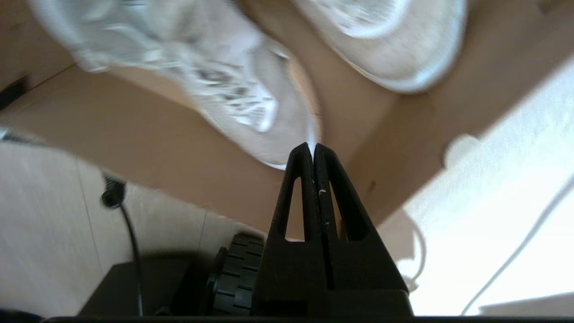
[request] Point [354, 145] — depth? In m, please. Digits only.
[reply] 0.303
